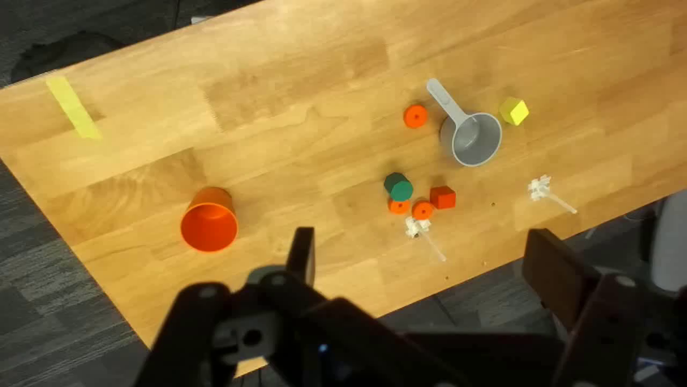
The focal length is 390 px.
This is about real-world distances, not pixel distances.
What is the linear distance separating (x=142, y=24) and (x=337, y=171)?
86.8cm

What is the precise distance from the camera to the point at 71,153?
537 mm

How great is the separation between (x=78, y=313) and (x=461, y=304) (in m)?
1.57

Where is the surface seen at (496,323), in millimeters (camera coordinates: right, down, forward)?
(754, 638, 1964)

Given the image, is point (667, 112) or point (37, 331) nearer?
point (667, 112)

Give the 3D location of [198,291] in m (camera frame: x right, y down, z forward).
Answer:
(-0.039, 0.026, 0.106)

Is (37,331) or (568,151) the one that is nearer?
(568,151)

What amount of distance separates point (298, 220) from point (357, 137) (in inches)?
6.66

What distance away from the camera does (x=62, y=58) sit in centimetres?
105.0

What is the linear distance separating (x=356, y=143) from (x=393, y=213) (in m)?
0.15

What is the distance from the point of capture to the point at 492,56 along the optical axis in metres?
0.63

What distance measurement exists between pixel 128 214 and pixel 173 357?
580 mm

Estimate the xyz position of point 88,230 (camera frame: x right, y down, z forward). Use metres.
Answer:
(-0.380, 0.052, 0.583)

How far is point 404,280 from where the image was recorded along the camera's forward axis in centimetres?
76.8

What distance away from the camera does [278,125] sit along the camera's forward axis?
58.9cm

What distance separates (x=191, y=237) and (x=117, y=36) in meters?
0.88

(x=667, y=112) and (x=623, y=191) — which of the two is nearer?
(x=667, y=112)

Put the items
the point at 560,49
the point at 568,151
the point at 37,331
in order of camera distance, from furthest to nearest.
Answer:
the point at 37,331 → the point at 568,151 → the point at 560,49

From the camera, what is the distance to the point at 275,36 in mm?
540

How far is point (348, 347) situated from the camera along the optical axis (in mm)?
82

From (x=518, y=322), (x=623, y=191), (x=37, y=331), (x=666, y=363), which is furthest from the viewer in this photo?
(x=518, y=322)

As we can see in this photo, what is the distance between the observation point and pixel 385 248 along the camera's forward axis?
28.59 inches

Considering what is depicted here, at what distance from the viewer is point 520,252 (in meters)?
0.81
